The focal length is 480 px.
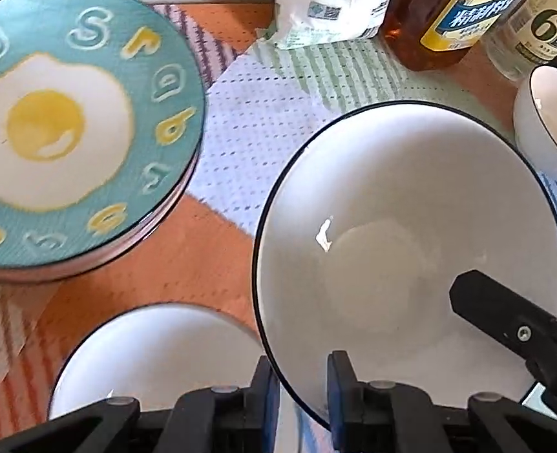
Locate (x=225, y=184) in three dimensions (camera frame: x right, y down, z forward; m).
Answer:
(-0.035, -0.028, 0.312)

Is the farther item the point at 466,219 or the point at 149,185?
the point at 149,185

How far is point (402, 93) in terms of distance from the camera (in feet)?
1.27

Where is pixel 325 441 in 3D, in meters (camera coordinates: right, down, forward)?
(0.028, 0.129, 0.269)

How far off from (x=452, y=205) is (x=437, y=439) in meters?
0.12

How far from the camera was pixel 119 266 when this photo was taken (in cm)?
27.4

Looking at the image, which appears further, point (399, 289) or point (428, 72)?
point (428, 72)

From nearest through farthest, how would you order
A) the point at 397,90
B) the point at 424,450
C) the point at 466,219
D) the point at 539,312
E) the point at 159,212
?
the point at 424,450, the point at 539,312, the point at 466,219, the point at 159,212, the point at 397,90

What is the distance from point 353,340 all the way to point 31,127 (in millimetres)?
227

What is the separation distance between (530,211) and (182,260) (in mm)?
199

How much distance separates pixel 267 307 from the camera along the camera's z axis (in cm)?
14.8

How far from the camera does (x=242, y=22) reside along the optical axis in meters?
0.37

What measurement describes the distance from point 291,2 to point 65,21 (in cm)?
16.3

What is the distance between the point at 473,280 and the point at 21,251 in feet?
0.69

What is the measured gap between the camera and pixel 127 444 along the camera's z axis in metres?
0.08

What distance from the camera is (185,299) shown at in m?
0.28

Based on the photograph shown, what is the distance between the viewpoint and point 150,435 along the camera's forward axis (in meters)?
0.09

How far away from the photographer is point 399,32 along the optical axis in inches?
15.34

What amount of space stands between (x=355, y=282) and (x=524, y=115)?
0.953ft

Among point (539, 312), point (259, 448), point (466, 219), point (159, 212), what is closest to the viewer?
point (259, 448)

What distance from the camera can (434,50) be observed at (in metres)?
0.38

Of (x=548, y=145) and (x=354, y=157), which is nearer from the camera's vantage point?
(x=354, y=157)

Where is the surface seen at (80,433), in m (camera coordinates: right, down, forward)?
(-0.038, 0.039, 0.080)
